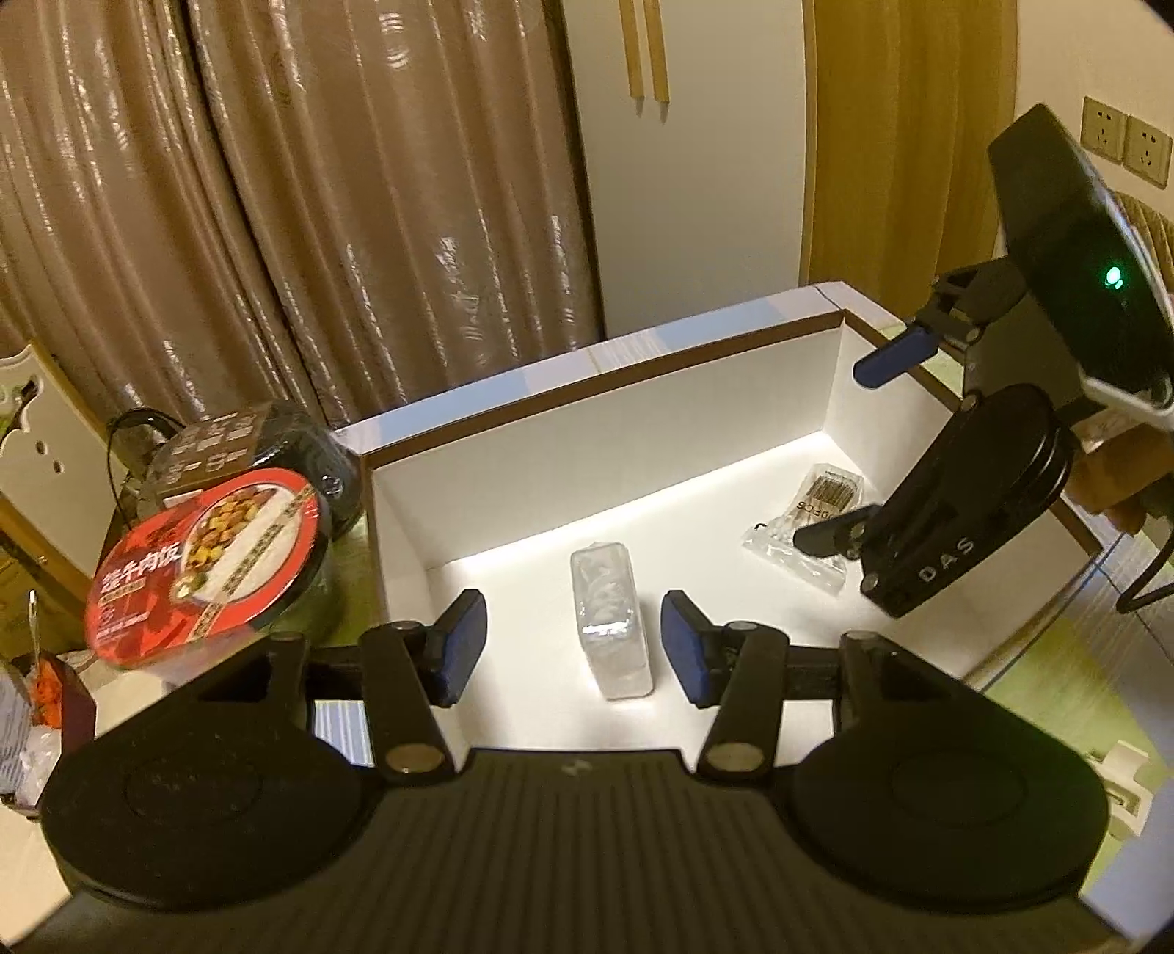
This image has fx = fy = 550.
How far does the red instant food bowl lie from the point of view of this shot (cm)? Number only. 28.3
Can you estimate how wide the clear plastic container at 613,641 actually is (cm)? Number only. 2.9
